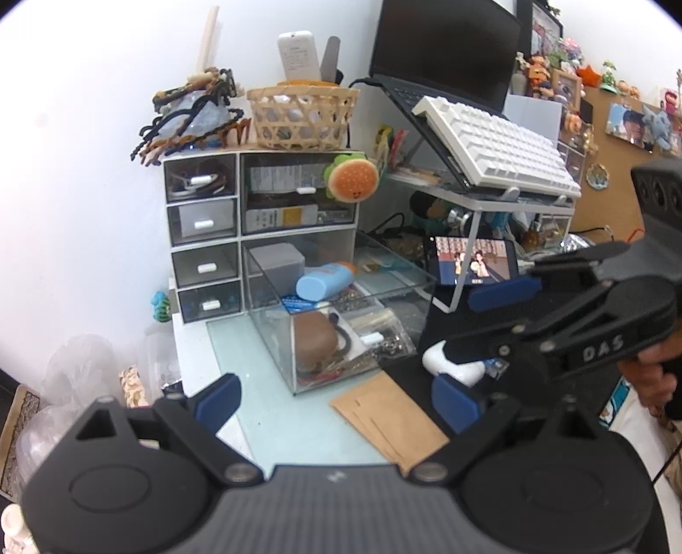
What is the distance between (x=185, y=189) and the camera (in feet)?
0.918

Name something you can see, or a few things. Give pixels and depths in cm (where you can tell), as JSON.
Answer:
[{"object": "white case", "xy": [452, 364]}, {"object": "pale blue tube", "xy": [326, 281], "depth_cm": 31.8}, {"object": "white organizer", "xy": [261, 229], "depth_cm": 34.1}, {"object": "rounded brown pouch", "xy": [315, 342], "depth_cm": 25.0}, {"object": "drawer", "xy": [339, 316]}, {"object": "flat brown envelope", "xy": [391, 420], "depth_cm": 24.5}]

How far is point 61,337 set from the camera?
0.381 m

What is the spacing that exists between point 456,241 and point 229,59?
1.392 ft

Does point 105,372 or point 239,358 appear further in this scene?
point 105,372

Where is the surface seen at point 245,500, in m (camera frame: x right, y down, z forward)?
(-0.017, 0.040, 0.046)

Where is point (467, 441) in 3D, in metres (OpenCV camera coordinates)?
(0.031, 0.039, 0.066)

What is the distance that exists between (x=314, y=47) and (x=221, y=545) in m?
0.433

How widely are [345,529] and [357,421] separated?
21.5cm

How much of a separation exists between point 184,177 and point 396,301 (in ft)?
0.752

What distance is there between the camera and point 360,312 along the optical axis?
25.5 centimetres

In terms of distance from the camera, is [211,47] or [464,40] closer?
[211,47]

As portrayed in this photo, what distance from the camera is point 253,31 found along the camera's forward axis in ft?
1.149

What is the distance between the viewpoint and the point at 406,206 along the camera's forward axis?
0.636 m

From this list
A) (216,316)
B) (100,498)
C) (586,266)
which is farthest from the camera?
(216,316)

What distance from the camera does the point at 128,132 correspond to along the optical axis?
0.335 meters

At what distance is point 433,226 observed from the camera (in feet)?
1.987

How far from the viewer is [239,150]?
0.954 ft
